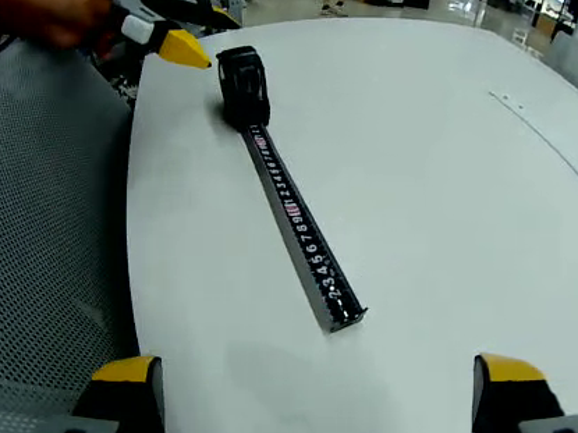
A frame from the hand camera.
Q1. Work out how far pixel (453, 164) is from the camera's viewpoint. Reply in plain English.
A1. Pixel (453, 164) lies at roughly 28.4cm from the camera.

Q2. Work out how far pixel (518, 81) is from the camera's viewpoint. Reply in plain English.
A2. Pixel (518, 81) lies at roughly 46.6cm from the camera.

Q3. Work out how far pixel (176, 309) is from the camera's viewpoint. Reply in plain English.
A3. Pixel (176, 309) lies at roughly 20.1cm from the camera.

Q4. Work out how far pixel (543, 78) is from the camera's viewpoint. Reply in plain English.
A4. Pixel (543, 78) lies at roughly 51.6cm from the camera.

